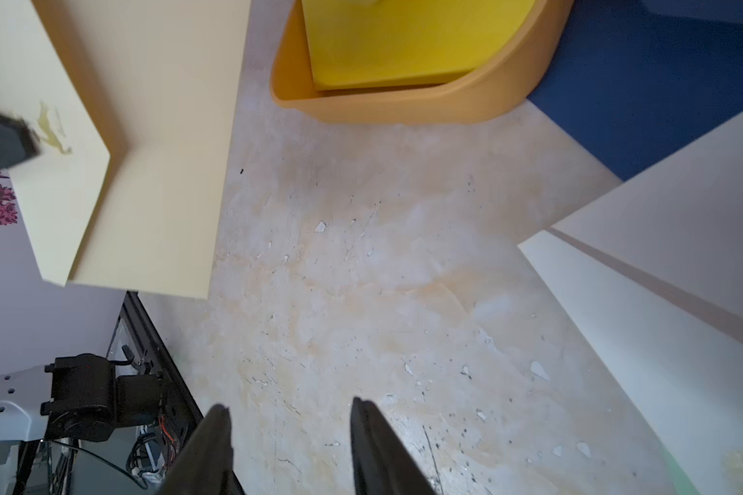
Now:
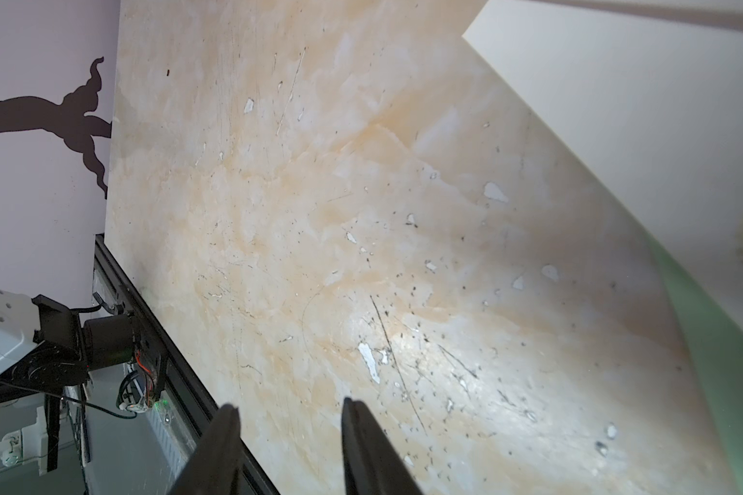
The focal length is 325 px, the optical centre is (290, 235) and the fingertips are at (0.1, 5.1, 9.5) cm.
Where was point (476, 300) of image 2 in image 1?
[521, 455]
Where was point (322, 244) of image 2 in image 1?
[379, 366]
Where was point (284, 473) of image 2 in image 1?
out of view
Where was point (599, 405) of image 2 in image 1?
out of view
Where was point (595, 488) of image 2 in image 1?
out of view
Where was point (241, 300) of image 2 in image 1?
[288, 394]
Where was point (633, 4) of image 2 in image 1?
[648, 274]
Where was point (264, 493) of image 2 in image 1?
out of view
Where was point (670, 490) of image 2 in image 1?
out of view
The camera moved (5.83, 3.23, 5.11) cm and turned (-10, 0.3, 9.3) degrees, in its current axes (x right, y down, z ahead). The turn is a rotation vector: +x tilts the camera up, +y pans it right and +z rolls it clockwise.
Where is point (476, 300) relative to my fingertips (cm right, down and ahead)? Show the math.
In image 1: (521, 455)
Lens distortion: small
Corrected for the turn = (521, 455) rotated by (10, -0.3, -9.3) degrees = (525, 345)
Disparity in x = 525 - 476 = 49 px
Pixels from centre = 525 - 290 = 235 px
Depth = (focal length × move right - pixels from centre × move ahead) / disparity = (325 × 5.83 - 235 × 5.11) / 49 = (1894.75 - 1200.85) / 49 = 693.9 / 49 = 14.2 cm
Right of the camera ≈ 8.2 cm
Down from the camera ≈ 2.6 cm
Offset = (right, down, depth) - fingertips = (8.2, 2.6, 14.2) - (0.1, 5.1, 9.5) = (8.1, -2.5, 4.7) cm
If I closed now, would that point be between the fingertips? no
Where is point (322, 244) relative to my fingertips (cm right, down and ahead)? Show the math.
In image 1: (379, 366)
Lens distortion: small
Corrected for the turn = (379, 366) rotated by (10, -0.3, -9.3) degrees = (387, 289)
Disparity in x = 387 - 322 = 65 px
Pixels from centre = 387 - 290 = 97 px
Depth = (focal length × move right - pixels from centre × move ahead) / disparity = (325 × 5.83 - 97 × 5.11) / 65 = (1894.75 - 495.67) / 65 = 1399.08 / 65 = 21.5 cm
Right of the camera = (x - centre x) × depth / focal length = (322 - 290) × 21.5 / 325 = 2.1 cm
Down from the camera = (y - centre y) × depth / focal length = (244 - 235) × 21.5 / 325 = 0.6 cm
Offset = (right, down, depth) - fingertips = (2.1, 0.6, 21.5) - (0.1, 5.1, 9.5) = (2.0, -4.5, 12.0) cm
If I closed now, would that point be between the fingertips? no
